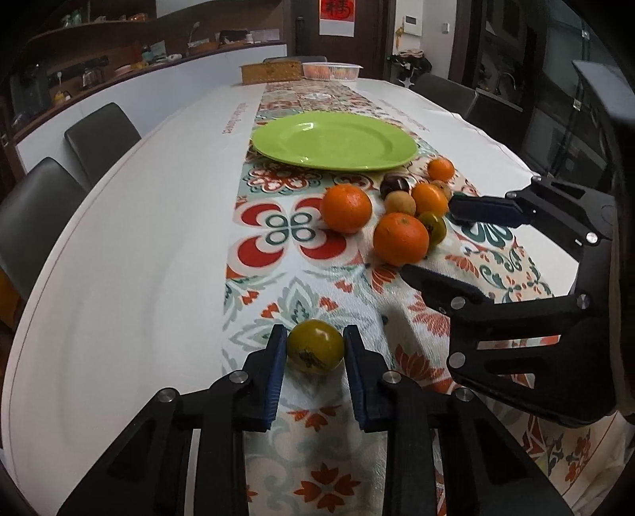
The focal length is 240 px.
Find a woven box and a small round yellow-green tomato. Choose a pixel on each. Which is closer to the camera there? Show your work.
Woven box: pixel (271, 72), depth ≈ 76.9 cm
Small round yellow-green tomato: pixel (316, 351), depth ≈ 10.9 cm
Depths: 10.9 < 76.9
Answer: small round yellow-green tomato
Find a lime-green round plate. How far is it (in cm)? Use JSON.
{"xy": [333, 141], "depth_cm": 30.6}
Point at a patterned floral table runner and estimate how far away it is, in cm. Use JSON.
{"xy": [278, 238], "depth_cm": 19.1}
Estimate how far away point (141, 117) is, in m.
0.923
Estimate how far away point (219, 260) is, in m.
0.177
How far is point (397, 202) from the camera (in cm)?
19.1
